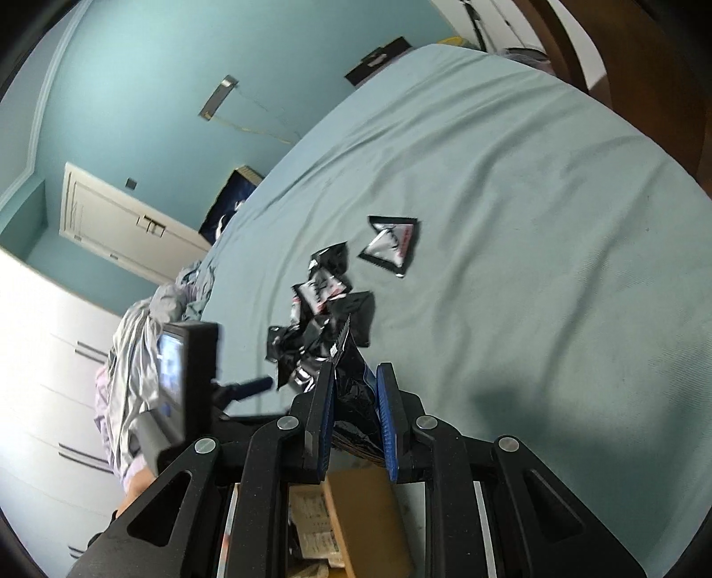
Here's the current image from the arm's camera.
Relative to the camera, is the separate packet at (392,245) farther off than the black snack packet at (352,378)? yes
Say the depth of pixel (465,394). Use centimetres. 20.1 centimetres
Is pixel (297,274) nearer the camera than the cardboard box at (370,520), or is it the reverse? the cardboard box at (370,520)
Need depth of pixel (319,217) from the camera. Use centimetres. 46.9 centimetres
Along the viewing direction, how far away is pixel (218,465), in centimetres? 5.8 centimetres
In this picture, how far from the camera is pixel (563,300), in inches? 6.6 inches
